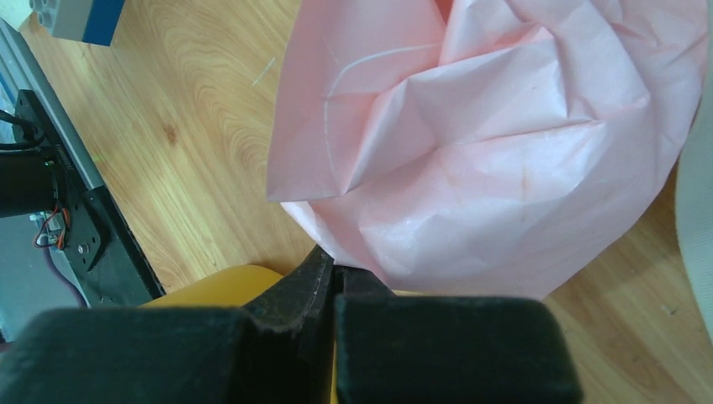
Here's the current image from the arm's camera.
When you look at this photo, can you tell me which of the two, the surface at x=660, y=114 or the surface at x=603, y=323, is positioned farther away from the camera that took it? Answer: The surface at x=603, y=323 is the farther one.
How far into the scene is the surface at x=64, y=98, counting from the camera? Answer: Maybe 0.349 meters.
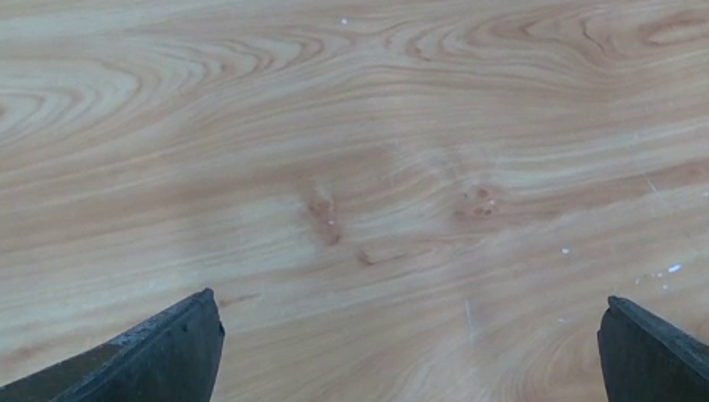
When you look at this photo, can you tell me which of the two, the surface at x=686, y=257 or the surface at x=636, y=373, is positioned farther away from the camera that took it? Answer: The surface at x=686, y=257 is the farther one.
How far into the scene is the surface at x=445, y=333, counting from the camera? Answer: Maybe 0.351 meters.
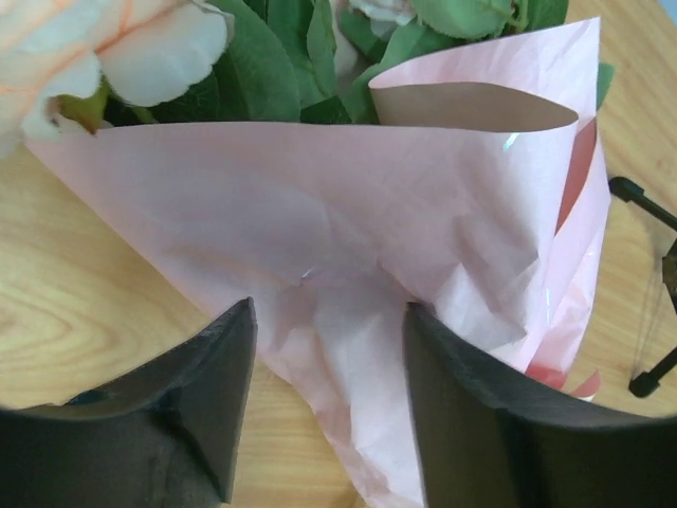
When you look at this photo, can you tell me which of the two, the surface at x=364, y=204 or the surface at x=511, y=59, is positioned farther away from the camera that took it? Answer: The surface at x=511, y=59 is the farther one.
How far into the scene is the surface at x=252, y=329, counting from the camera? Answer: Maybe 0.143 meters.
